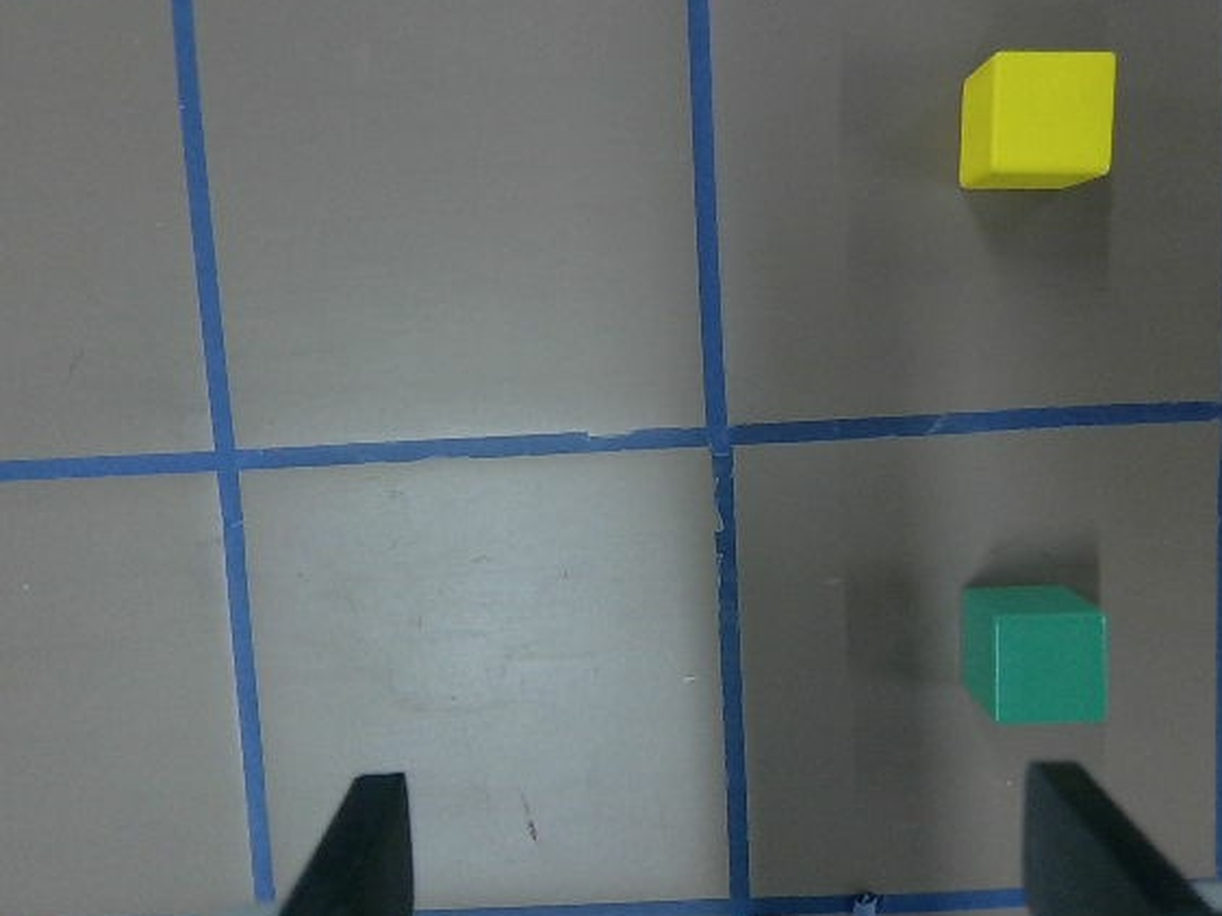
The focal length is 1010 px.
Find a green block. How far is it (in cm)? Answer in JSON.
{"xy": [1036, 654], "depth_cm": 43.7}
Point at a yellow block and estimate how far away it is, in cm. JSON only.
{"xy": [1038, 118], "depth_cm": 41.7}
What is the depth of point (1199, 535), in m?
0.480
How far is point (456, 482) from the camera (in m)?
0.487
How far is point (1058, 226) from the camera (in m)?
0.468
